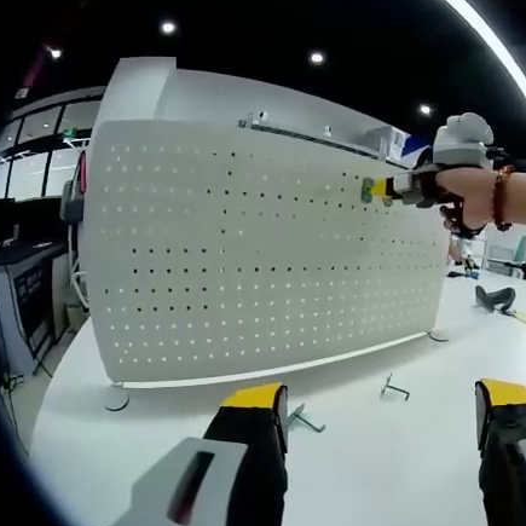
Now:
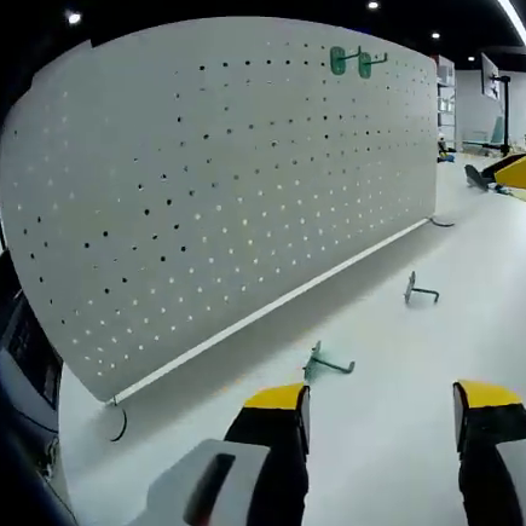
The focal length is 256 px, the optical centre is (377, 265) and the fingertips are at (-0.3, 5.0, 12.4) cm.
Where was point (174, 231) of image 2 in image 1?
[202, 292]
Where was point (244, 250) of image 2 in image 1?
[251, 325]
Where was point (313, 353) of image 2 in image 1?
[296, 411]
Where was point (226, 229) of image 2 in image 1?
[241, 304]
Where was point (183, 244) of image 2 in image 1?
[206, 304]
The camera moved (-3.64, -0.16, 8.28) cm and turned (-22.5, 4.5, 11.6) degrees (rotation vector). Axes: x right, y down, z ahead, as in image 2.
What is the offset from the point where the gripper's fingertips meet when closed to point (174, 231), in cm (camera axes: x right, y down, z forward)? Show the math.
In image 1: (202, 292)
Lens distortion: too large to triangulate
Depth ~ 19.5 cm
Right of the camera ~ -20.2 cm
Down from the camera ~ -3.4 cm
Offset = (right, down, depth) - fingertips = (-20.2, -3.4, 19.5) - (-0.3, 5.0, 12.4) = (-19.9, -8.4, 7.1) cm
Between the fingers? no
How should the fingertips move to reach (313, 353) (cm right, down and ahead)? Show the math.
In image 1: (296, 411)
Lens distortion: too large to triangulate
Depth ~ 23.9 cm
Right of the camera ~ -6.3 cm
Down from the camera ~ 8.7 cm
Offset = (right, down, depth) - fingertips = (-6.3, 8.7, 23.9) - (-0.3, 5.0, 12.4) = (-6.0, 3.7, 11.5) cm
Between the fingers? no
